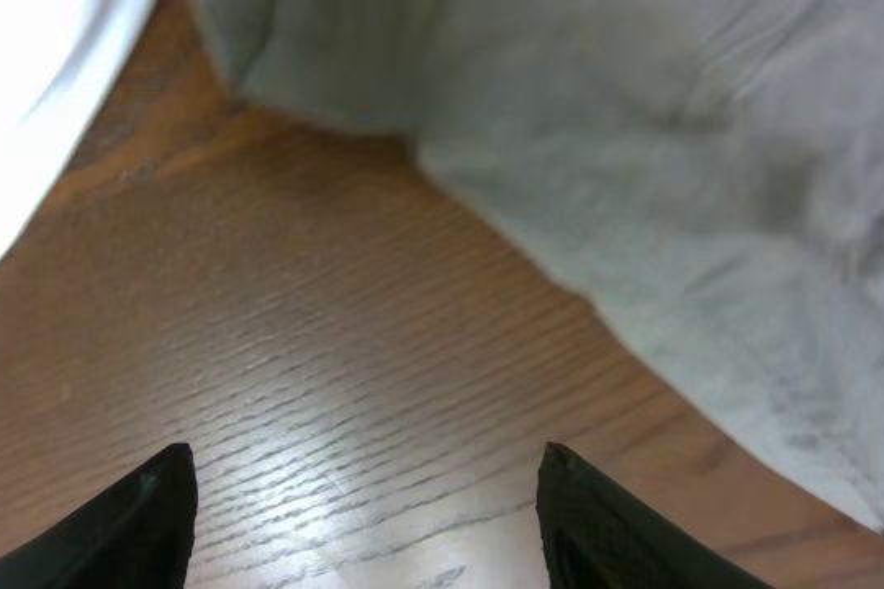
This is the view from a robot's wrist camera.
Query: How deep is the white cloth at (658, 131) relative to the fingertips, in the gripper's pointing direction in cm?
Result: About 11.7 cm
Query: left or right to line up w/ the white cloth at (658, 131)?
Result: Right
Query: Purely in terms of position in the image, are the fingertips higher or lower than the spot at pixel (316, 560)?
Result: Higher
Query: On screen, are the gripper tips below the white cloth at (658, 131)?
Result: Yes
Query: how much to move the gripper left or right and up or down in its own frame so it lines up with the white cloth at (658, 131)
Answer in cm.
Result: 10.1 cm right and 4.6 cm up
